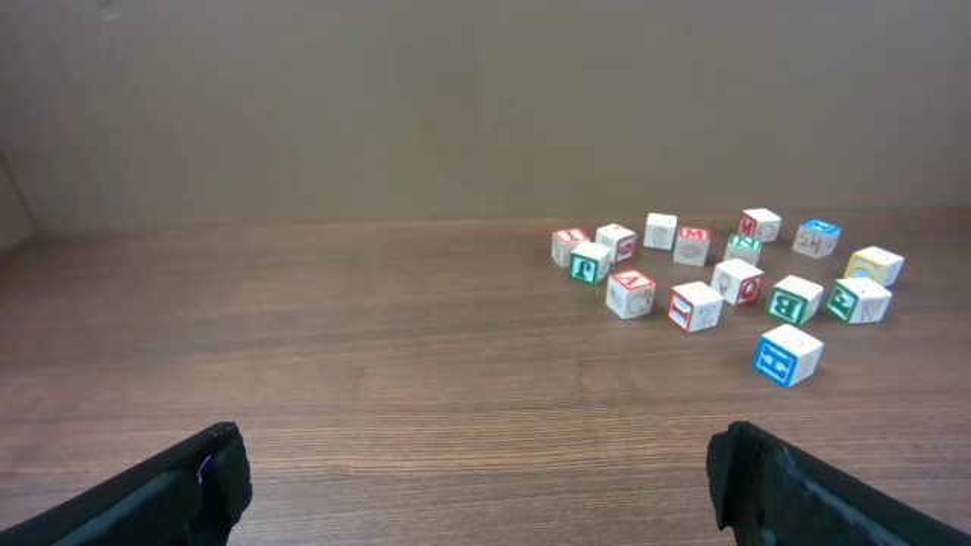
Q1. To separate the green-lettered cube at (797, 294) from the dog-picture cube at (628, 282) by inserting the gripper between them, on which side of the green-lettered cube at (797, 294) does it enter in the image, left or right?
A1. left

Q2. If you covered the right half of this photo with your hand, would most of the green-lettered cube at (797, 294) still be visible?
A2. no

